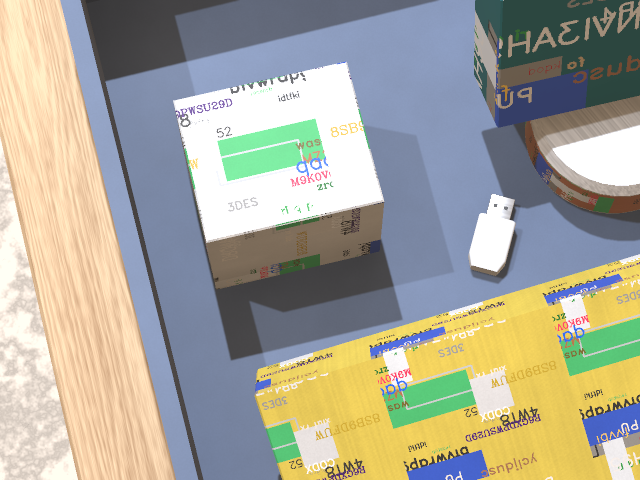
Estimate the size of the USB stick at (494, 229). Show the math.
Actual span ≈ 4.1 cm
Opposite edges: (483, 272), (503, 197)
Span in pixels = sqrt((503 - 483)^2 + (272 - 197)^2) = 78 px
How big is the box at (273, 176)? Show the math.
Actual span ≈ 8.3 cm
Opposite edges: (194, 195), (370, 154)
Span in pixels = sqrt((370 - 194)^2 + (195 - 154)^2) = 181 px
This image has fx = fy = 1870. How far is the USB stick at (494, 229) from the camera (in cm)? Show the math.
Distance from the camera = focal length * actual span / span in pixels = 1870 * 4.1 / 78 = 98.3 cm
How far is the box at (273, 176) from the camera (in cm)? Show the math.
Distance from the camera = focal length * actual span / span in pixels = 1870 * 8.3 / 181 = 85.8 cm
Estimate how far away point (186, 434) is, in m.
0.781
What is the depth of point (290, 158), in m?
0.858
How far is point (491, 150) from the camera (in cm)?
94.3
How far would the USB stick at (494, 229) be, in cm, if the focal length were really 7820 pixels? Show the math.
Distance from the camera = focal length * actual span / span in pixels = 7820 * 4.1 / 78 = 411.1 cm
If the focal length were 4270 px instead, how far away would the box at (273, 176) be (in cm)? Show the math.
Distance from the camera = focal length * actual span / span in pixels = 4270 * 8.3 / 181 = 195.8 cm
